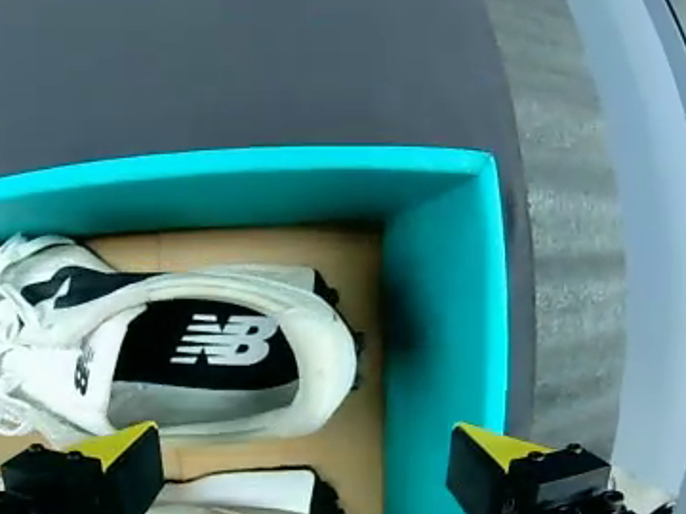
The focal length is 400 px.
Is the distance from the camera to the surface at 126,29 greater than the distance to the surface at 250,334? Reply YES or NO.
YES
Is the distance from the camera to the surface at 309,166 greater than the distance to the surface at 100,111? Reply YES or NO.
NO
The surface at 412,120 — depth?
It's about 0.281 m away.
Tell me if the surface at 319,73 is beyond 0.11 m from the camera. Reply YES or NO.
YES
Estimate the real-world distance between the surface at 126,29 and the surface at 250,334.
approx 0.258 m
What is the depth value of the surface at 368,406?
The depth is 0.258 m.
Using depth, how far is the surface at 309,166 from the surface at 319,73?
Around 0.180 m.
